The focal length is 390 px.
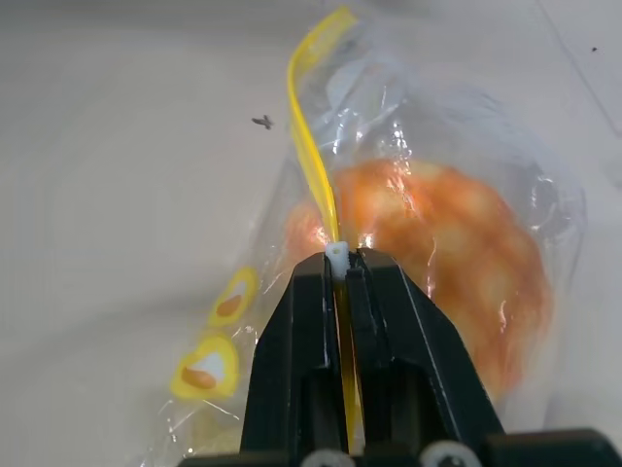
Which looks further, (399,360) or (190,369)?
(190,369)

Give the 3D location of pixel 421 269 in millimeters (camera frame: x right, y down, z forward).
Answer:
(34, 11, 114)

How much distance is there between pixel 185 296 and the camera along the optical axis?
12.5cm

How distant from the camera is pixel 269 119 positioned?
15.9cm

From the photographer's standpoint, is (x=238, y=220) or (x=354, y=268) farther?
(x=238, y=220)

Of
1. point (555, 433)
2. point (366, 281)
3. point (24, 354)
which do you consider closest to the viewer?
point (555, 433)

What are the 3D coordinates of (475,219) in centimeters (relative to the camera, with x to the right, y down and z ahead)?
(5.3, -0.4, 12.1)

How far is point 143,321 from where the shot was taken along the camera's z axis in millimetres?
119

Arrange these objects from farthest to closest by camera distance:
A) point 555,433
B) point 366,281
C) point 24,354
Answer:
point 24,354
point 366,281
point 555,433

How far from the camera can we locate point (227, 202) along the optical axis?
5.59 inches

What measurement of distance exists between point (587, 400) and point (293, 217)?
4.75 inches

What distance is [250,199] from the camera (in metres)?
0.143

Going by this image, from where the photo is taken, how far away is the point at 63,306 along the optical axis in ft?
0.383

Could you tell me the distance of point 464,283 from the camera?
0.376 ft

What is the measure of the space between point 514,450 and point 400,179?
0.288 ft

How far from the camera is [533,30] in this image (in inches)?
9.62

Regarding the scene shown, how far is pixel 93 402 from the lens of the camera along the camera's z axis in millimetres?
108

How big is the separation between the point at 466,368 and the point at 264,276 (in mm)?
80

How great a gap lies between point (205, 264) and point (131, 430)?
0.175 ft

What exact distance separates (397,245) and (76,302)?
10.1 cm

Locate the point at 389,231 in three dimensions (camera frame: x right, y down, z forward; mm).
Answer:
(25, -1, 116)

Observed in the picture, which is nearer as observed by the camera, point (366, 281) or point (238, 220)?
point (366, 281)

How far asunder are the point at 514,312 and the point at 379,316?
7.0cm
